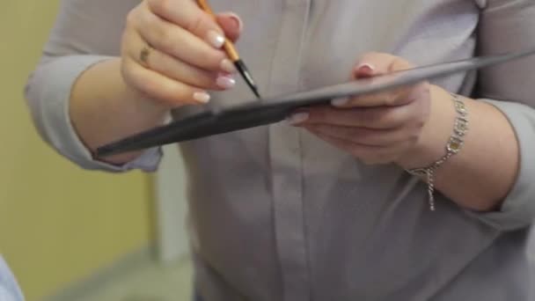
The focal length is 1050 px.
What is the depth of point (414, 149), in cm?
89.4
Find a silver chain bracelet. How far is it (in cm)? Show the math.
Location: (450, 148)
Edge pixels: (429, 208), (465, 106)
Span in pixels = sqrt((465 - 429)**2 + (208 - 106)**2) = 108 px
True span ~ 9.5 cm
Depth = focal length * true span / span in pixels = 1050 * 9.5 / 108 = 92.4 cm
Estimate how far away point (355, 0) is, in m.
0.961
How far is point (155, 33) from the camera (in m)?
0.866
